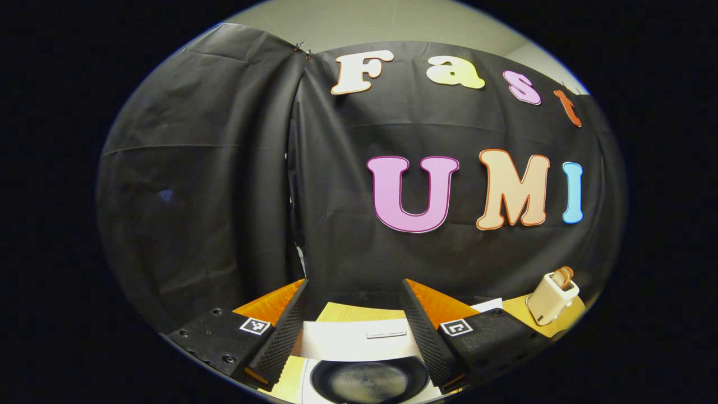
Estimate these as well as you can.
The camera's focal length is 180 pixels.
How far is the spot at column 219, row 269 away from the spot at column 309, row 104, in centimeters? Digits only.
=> 75.3
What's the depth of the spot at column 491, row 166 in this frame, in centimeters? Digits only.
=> 44.6
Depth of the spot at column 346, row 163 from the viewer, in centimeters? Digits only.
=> 63.4
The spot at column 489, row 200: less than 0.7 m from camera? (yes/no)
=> Yes
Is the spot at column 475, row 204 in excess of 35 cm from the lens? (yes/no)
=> Yes
